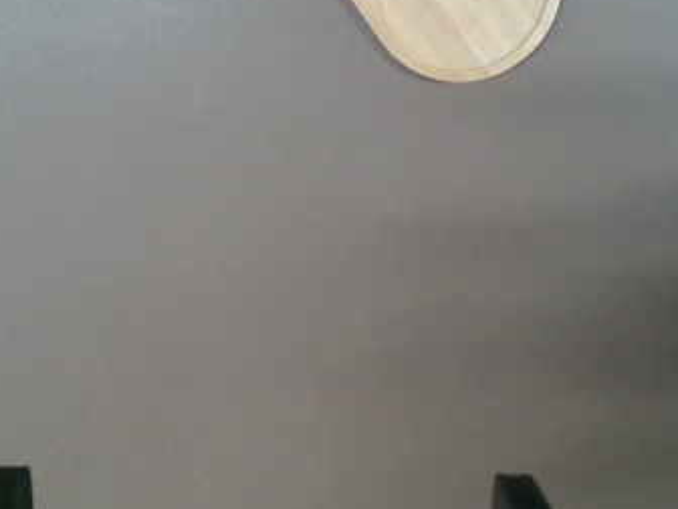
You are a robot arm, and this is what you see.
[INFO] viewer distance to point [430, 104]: 56 centimetres.
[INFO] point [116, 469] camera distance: 65 centimetres.
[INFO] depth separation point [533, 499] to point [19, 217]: 45 centimetres.
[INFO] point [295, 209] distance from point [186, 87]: 12 centimetres.
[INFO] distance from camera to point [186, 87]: 56 centimetres.
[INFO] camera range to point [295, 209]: 59 centimetres.
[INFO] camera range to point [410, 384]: 63 centimetres.
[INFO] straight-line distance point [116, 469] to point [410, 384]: 25 centimetres.
